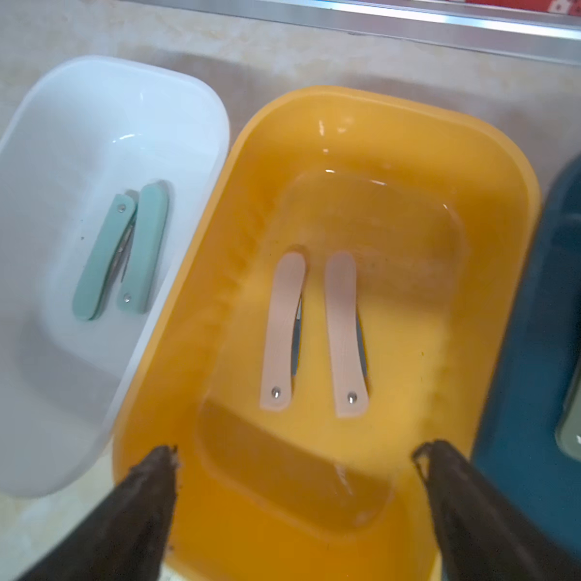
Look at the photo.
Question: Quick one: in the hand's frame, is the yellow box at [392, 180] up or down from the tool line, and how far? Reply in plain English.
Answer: In the gripper's frame, the vertical correction needed to align with the yellow box at [392, 180] is 0.049 m up.

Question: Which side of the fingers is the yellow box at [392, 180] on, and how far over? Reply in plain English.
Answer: The off-center distance of the yellow box from the gripper centerline is 0.066 m right.

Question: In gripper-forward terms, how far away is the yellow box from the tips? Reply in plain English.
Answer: Along the tool axis, the yellow box sits beyond the tool tip by 0.171 m.

